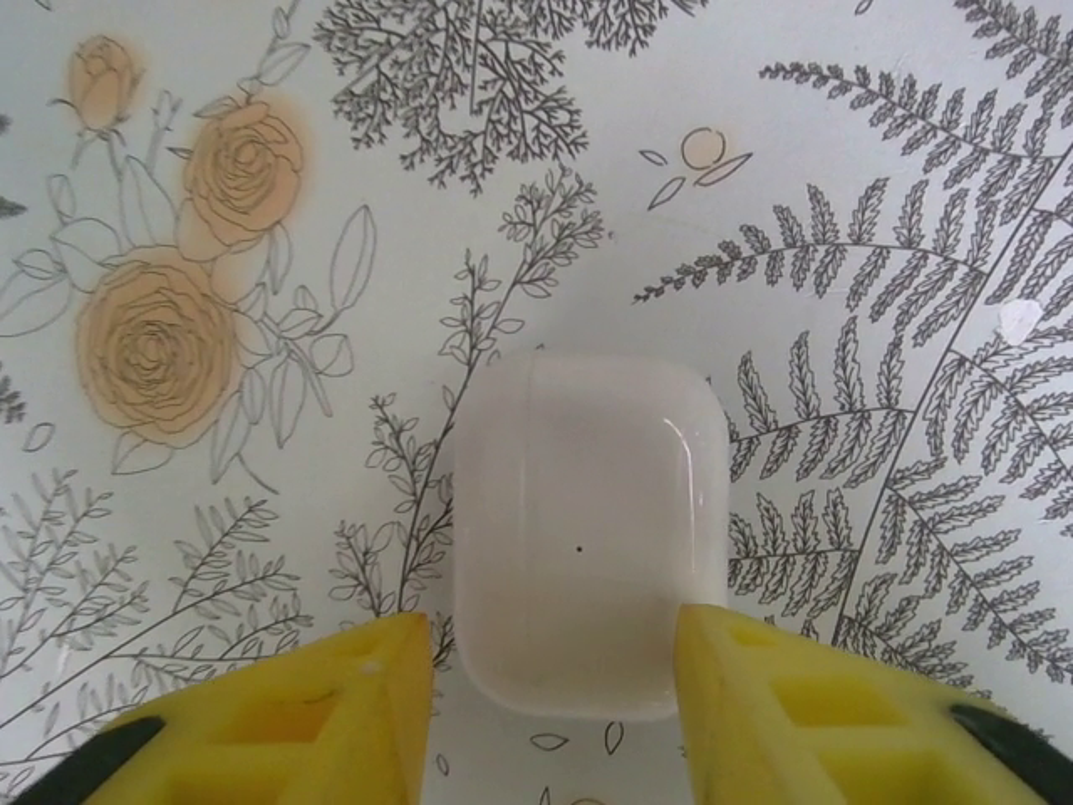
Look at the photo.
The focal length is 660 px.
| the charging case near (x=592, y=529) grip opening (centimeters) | 4.6 |
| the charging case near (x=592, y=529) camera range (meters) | 0.107 |
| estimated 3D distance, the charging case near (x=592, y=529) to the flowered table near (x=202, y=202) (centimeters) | 10.4 |
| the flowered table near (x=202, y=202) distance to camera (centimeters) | 13.4 |
